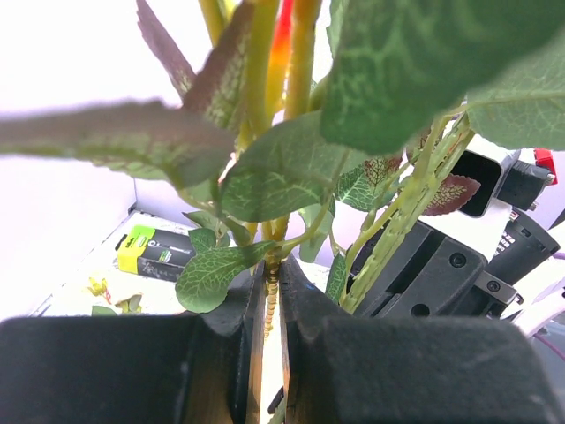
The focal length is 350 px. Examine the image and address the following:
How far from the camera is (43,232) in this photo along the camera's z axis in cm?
61.1

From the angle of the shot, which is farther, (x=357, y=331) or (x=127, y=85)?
(x=127, y=85)

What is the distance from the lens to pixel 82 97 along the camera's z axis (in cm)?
61.3

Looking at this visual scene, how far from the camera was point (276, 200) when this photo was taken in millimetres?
93

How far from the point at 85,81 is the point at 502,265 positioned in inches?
26.61

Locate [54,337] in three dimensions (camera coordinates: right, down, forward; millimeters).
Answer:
(-21, 12, 32)

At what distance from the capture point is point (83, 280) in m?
0.70

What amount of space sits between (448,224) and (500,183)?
34mm

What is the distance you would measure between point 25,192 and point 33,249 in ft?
0.37

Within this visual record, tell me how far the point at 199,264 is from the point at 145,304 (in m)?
0.66

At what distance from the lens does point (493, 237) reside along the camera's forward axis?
189 millimetres

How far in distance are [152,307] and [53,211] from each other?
10.07 inches

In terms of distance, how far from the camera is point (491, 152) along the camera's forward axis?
0.18 m

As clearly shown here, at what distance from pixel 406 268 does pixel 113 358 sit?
17.3cm

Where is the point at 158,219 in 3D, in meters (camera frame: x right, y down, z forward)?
(-0.302, 0.011, 0.892)

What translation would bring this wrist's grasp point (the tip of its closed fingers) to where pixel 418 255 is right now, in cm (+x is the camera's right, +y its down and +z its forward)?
(7.7, 0.3, 3.3)

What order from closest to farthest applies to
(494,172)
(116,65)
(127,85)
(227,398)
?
1. (227,398)
2. (494,172)
3. (116,65)
4. (127,85)

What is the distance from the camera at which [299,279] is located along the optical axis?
10.4 centimetres

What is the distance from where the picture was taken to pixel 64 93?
22.50 inches

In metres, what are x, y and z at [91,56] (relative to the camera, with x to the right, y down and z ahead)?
(-0.326, -0.280, 0.606)

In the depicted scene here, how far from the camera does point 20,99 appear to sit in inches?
19.43

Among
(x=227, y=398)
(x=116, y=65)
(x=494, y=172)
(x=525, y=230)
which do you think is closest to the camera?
(x=227, y=398)

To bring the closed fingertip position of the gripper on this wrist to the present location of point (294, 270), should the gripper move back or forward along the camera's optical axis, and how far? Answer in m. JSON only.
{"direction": "back", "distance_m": 0.035}

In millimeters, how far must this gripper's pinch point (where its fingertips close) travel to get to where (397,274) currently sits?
74

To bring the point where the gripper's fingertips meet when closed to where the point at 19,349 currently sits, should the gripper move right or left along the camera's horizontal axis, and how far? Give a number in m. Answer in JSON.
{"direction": "left", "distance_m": 0.022}

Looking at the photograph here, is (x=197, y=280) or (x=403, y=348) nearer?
(x=403, y=348)

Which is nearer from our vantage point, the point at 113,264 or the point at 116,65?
the point at 116,65
